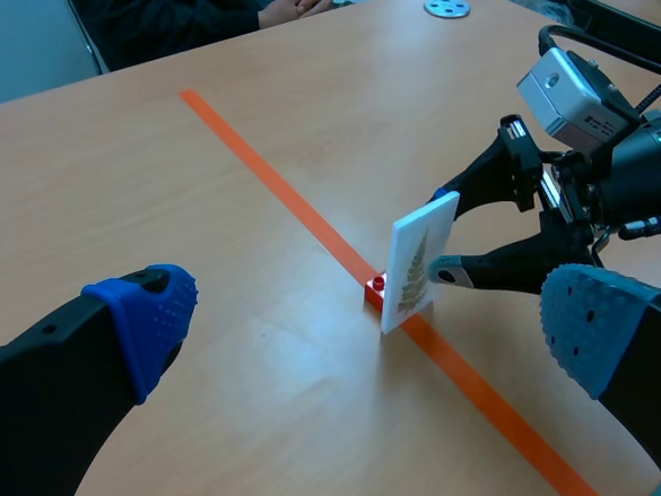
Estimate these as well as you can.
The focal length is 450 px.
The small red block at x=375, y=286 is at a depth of 14.0 inches.
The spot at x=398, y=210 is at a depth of 16.9 inches.
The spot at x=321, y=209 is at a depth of 16.8 inches.
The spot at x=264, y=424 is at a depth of 11.7 inches.
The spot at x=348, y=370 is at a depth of 12.7 inches.
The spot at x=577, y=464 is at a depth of 11.2 inches.
